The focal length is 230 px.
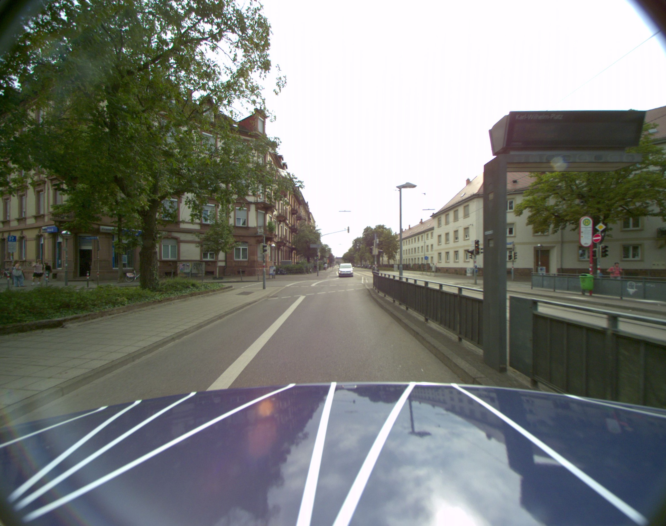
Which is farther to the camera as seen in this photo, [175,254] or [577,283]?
[175,254]

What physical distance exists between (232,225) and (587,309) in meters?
23.3

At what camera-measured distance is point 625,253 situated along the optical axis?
78.8 ft

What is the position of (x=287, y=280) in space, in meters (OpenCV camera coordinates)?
(-4.65, 1.51, 23.13)

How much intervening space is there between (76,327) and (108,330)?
0.59m

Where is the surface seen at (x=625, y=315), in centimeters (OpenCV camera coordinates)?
(924, 158, 742)

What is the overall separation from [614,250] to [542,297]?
2347 centimetres

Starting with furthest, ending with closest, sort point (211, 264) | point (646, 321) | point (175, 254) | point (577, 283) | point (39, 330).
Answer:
point (211, 264)
point (175, 254)
point (577, 283)
point (646, 321)
point (39, 330)

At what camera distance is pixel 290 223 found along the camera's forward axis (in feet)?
141

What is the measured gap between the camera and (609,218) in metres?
19.5

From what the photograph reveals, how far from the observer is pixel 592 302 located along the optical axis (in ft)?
29.6

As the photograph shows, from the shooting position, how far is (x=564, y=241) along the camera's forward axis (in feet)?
85.7

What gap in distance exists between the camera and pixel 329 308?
346 inches

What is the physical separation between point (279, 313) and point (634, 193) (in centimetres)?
3045

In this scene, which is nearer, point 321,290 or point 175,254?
point 321,290

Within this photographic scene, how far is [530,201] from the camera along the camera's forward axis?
22.7m

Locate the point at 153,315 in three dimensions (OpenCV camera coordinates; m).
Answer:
(-5.54, 1.54, 7.18)

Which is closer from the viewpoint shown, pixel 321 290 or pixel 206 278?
pixel 321 290

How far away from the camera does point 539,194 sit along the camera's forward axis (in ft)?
88.7

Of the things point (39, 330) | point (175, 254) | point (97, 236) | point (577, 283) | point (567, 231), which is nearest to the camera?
point (39, 330)

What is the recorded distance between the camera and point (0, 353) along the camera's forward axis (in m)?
4.10

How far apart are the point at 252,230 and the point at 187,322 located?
817 inches

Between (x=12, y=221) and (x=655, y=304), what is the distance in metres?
44.5
